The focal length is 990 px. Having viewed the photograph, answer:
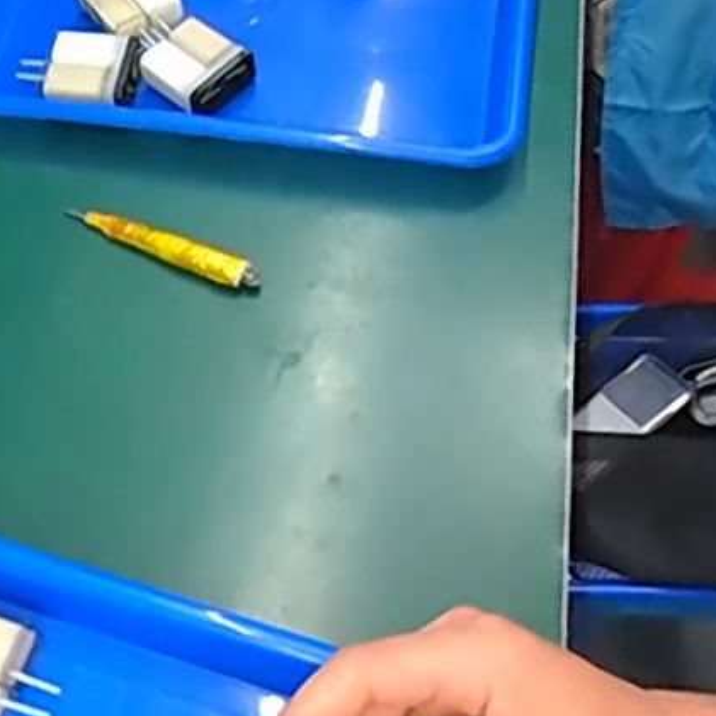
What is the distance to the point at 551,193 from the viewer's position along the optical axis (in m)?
0.543

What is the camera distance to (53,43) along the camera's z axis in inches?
21.85

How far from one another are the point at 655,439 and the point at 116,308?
1.425ft

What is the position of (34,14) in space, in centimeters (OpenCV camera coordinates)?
(-19.5, -20.8, 58.2)

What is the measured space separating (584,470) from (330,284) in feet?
1.070

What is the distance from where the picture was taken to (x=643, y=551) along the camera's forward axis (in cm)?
74.8

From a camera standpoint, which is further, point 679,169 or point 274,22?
point 679,169

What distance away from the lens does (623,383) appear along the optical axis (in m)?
0.783

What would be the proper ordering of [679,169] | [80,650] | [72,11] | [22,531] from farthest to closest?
[679,169], [72,11], [22,531], [80,650]

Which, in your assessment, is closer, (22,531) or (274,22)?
(22,531)

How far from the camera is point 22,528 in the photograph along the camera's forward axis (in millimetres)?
474

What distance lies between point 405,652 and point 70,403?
0.258m

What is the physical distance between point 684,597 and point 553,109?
0.388 meters

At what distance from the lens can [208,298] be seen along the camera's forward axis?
0.509 metres

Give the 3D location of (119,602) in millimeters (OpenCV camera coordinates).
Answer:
(-97, 99, 406)

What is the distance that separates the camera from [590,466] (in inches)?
29.61

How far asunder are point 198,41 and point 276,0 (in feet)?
0.242

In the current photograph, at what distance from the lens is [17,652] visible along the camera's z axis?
15.65 inches

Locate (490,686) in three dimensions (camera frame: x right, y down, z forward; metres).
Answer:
(0.040, 0.099, 0.306)

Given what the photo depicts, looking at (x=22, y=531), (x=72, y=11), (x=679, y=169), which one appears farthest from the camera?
(x=679, y=169)

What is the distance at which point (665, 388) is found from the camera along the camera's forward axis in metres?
0.785

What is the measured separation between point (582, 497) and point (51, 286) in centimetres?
42.6
